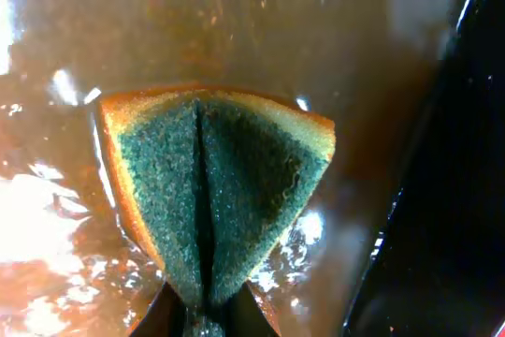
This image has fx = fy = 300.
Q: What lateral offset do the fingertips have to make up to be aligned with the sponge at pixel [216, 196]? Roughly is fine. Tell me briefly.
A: 3mm right, roughly.
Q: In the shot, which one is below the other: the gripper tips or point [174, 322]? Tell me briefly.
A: In the shot, point [174, 322] is below the gripper tips.
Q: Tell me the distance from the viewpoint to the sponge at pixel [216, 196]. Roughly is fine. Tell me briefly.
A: Maybe 72mm.
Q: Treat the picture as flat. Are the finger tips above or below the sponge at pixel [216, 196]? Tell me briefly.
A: The finger tips appear below the sponge at pixel [216, 196] in the picture.
